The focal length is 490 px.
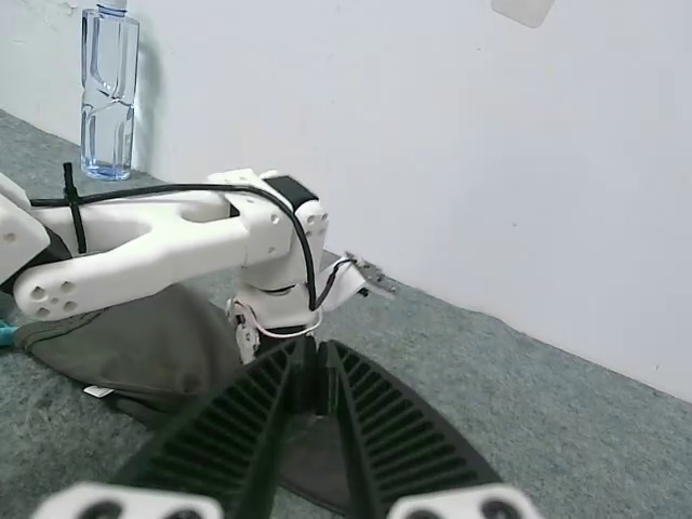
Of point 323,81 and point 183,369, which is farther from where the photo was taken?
point 323,81

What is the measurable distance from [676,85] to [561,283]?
0.790 ft

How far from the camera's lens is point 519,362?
52.1 cm

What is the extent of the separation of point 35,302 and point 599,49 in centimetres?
53.1

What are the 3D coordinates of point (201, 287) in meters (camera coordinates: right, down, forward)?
(-0.156, 0.027, 0.496)

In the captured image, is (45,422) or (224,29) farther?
(224,29)

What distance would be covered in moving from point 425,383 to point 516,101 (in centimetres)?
31.9

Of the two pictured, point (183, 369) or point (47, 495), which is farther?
point (183, 369)

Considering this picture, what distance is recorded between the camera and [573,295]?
0.598m

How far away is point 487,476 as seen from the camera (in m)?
0.081

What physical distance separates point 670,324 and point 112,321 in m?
0.598

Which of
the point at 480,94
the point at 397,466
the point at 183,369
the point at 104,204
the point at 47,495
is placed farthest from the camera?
the point at 480,94

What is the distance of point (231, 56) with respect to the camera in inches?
24.43

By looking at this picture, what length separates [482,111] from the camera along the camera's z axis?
0.550 metres

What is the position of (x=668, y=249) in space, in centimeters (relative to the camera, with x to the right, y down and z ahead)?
(34.6, -1.2, 54.0)

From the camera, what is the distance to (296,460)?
0.356m

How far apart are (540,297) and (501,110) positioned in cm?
23.5

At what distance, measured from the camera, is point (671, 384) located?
23.31 inches

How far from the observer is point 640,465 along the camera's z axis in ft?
1.443

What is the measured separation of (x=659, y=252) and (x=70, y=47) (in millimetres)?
801

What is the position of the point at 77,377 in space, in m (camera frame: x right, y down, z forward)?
(-0.211, 0.089, 0.372)

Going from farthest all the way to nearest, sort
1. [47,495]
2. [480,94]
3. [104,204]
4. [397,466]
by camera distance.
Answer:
[480,94] > [47,495] > [104,204] > [397,466]

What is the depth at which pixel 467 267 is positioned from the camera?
629mm
